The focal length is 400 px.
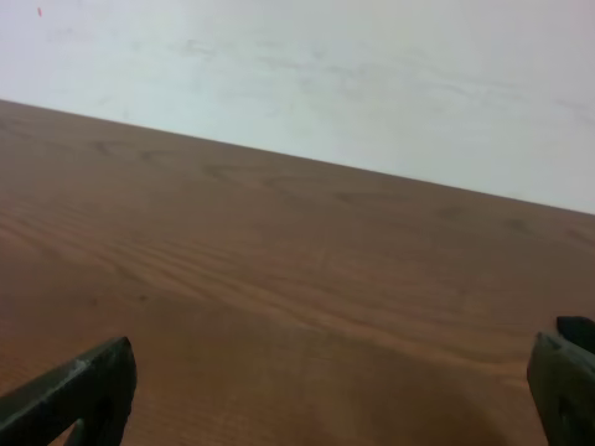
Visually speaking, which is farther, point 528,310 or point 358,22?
point 358,22

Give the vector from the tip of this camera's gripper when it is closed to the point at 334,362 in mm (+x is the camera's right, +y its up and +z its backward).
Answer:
(21, -70, -207)

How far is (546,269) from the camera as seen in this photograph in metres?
0.412

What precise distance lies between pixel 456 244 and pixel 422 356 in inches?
7.00

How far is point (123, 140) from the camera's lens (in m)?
0.655

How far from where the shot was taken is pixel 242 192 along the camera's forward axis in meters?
0.524

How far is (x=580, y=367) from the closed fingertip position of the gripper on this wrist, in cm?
5.2

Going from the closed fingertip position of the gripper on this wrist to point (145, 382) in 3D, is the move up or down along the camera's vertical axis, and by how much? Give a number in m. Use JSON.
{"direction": "down", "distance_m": 0.075}

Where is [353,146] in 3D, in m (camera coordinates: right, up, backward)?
(0.085, 0.114, -0.597)

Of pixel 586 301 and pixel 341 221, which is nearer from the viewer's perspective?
pixel 586 301

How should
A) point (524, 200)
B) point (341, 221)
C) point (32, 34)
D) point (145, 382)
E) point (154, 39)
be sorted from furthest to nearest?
point (32, 34), point (154, 39), point (524, 200), point (341, 221), point (145, 382)

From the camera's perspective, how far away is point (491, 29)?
46.8 cm

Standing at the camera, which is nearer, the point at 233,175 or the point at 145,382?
the point at 145,382

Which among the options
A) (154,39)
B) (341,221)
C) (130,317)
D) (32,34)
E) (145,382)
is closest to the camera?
(145,382)

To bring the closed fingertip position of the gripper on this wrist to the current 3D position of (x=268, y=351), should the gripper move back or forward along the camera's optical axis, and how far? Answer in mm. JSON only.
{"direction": "forward", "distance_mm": 214}

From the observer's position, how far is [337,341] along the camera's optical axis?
31.9 centimetres

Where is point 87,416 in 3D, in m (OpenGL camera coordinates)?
(-0.042, -0.039, -0.084)

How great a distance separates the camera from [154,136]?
67.3cm

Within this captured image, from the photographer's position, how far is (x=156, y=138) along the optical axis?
26.54 inches

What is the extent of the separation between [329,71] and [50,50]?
0.491m

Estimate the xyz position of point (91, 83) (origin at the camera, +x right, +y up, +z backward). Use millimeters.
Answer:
(-350, 238, -710)

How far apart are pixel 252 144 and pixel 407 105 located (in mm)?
252

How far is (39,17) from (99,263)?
53.0 centimetres

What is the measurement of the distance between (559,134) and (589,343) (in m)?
0.299

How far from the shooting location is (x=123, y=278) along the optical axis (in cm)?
37.5

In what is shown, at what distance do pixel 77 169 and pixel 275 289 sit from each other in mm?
358

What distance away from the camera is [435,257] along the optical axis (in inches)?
16.68
